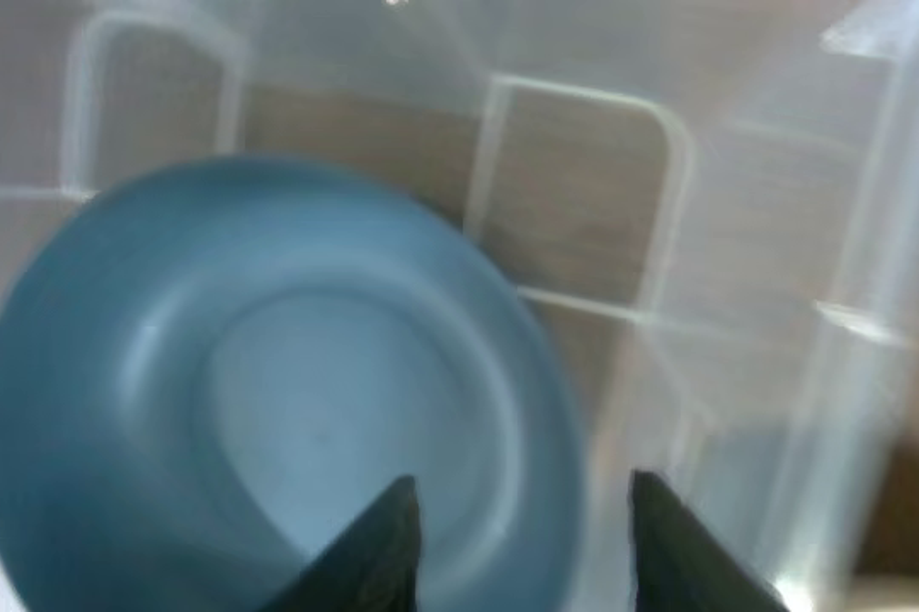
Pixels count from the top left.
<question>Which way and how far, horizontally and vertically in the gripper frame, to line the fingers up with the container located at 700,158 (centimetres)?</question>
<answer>It's 6.7 centimetres to the right and 3.6 centimetres up.</answer>
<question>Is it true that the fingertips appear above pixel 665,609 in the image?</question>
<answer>Yes.</answer>
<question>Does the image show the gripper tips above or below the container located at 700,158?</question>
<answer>The gripper tips appear below the container located at 700,158 in the image.</answer>
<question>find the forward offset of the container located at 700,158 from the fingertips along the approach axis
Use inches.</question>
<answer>5.2 inches ahead.</answer>
